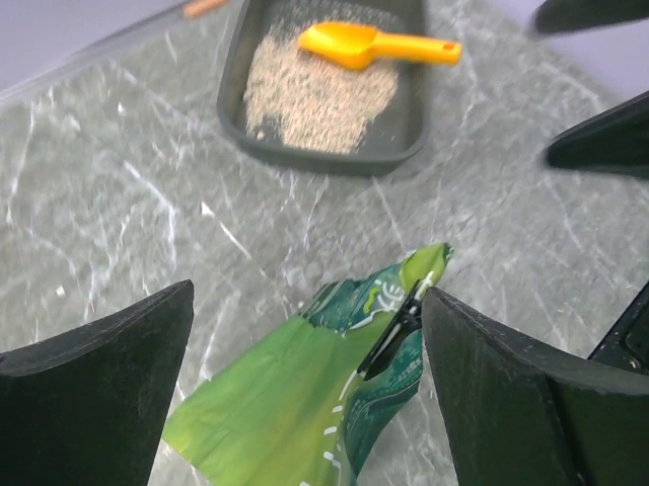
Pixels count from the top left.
distant one of the surface at (30,278), the surface at (485,58) = The surface at (485,58).
camera depth of the surface at (481,425) = 0.093 m.
camera range to the surface at (312,93) = 0.551 m.
the surface at (445,155) depth value = 0.537 m.
the surface at (229,349) depth estimate = 0.414 m.
depth reading for the surface at (484,311) = 0.453 m.
